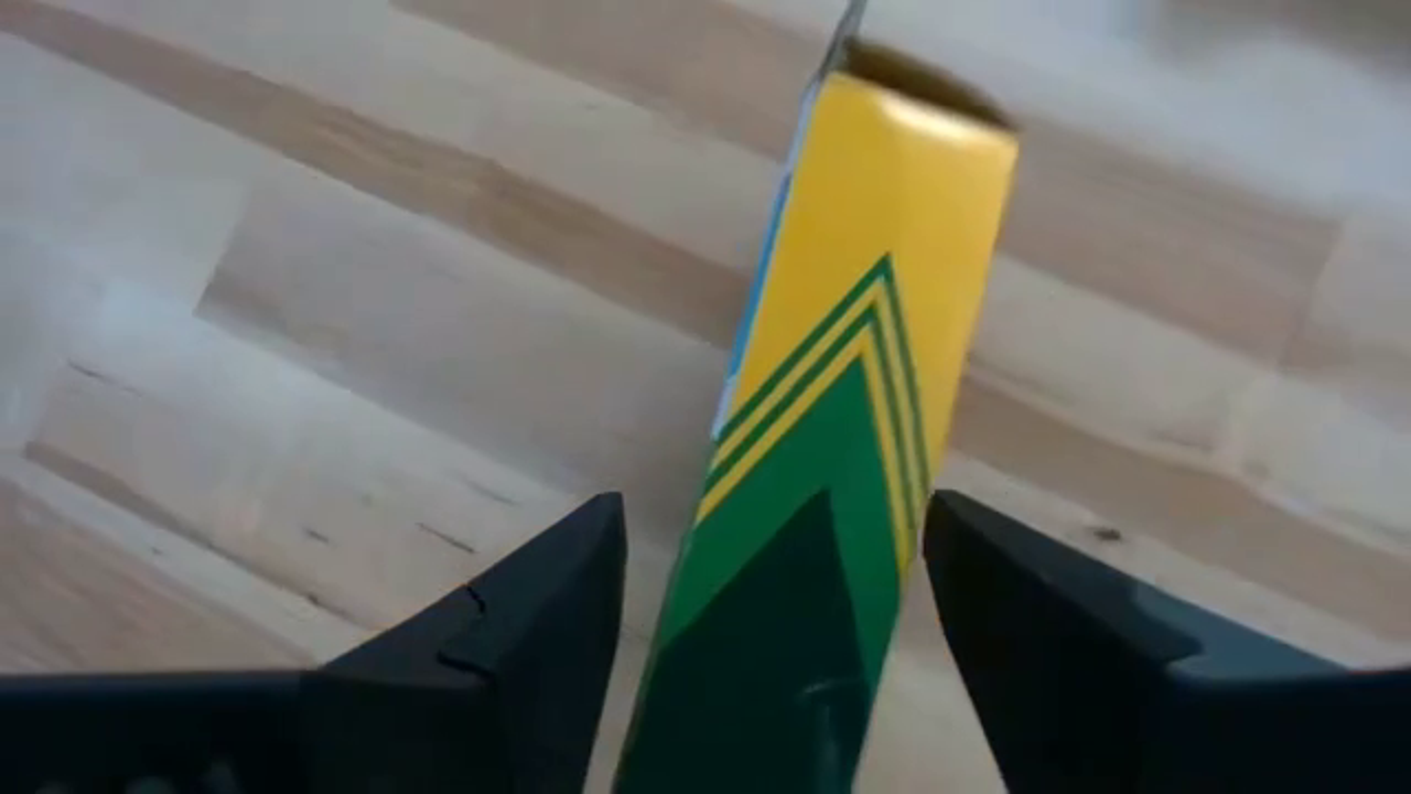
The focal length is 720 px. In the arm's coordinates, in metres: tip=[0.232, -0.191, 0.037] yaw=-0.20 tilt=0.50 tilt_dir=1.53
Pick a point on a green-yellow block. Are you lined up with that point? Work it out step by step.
Green-yellow block: pixel (825, 376)
Going straight down, the gripper lands at: (783, 522)
Offset right in the picture ≈ 0.005 m
Offset up in the picture ≈ 0.018 m
Picture right, in the arm's axes = (cos(yaw), sin(yaw)) = (cos(-0.20), sin(-0.20)) = (0.980, -0.199)
Picture up, in the arm's axes = (-sin(yaw), cos(yaw)) = (0.199, 0.980)
Move = offset right × picture right + offset up × picture up = 0.005 × (0.980, -0.199) + 0.018 × (0.199, 0.980) = (0.008, 0.017) m
Goal = tip + move = (0.232, -0.191) + (0.008, 0.017) = (0.240, -0.174) m
Distance to move = √(0.008² + 0.017²) = 0.019 m
Lined up (within 0.02 m)? 0.019 < 0.02, so yes
